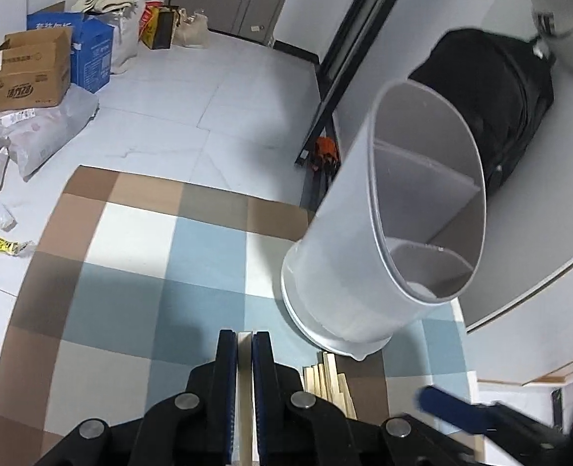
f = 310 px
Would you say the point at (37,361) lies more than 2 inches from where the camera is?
Yep
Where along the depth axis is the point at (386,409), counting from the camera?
21.6 centimetres
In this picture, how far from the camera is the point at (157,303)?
19.7 centimetres
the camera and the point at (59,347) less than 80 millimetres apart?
Nope
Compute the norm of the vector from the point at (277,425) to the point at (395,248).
11.5 centimetres
